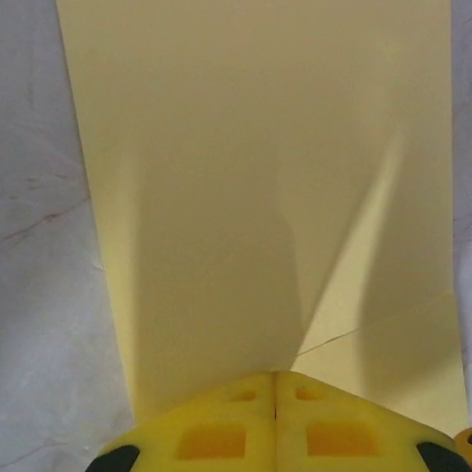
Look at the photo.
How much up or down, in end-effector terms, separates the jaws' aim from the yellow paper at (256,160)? Up: 4.6cm.
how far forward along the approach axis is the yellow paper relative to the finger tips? Approximately 1.7cm.
